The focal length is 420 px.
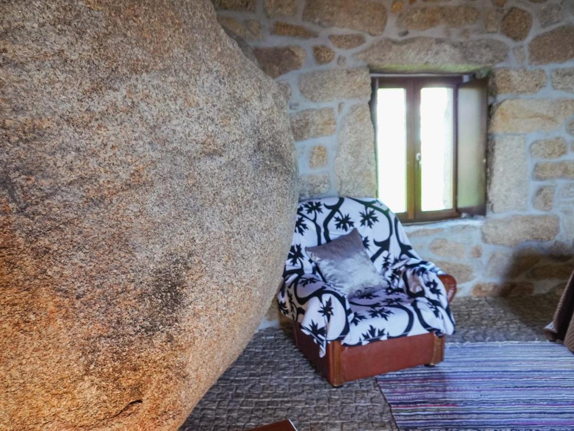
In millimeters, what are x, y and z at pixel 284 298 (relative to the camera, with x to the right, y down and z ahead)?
(-11, 438, 2217)

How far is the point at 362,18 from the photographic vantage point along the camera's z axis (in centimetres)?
267

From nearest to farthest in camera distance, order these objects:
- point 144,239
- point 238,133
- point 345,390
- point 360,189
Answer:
point 144,239 < point 238,133 < point 345,390 < point 360,189

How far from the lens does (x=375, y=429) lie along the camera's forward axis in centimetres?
166

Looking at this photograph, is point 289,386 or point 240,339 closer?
point 240,339

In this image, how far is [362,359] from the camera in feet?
6.53

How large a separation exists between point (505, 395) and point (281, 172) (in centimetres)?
157

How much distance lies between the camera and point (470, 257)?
307cm

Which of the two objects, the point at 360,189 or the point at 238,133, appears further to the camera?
the point at 360,189

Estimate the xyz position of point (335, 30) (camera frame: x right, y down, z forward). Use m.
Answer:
(0.31, -1.17, 2.65)

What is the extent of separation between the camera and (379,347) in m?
2.01

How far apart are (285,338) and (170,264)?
6.30 feet

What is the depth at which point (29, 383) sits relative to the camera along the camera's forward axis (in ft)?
2.19

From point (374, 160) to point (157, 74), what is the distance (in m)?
2.23

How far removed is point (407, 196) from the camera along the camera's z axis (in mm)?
3133

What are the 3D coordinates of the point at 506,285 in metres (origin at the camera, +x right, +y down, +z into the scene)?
(1.63, 0.52, 3.13)

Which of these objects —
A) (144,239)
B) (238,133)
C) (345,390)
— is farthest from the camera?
(345,390)

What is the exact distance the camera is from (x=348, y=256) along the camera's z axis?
2.31 metres

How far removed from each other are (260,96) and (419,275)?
5.10ft

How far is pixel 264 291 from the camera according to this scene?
100 centimetres

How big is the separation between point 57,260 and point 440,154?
307 centimetres

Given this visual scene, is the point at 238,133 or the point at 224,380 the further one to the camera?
the point at 224,380

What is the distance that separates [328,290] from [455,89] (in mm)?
2059
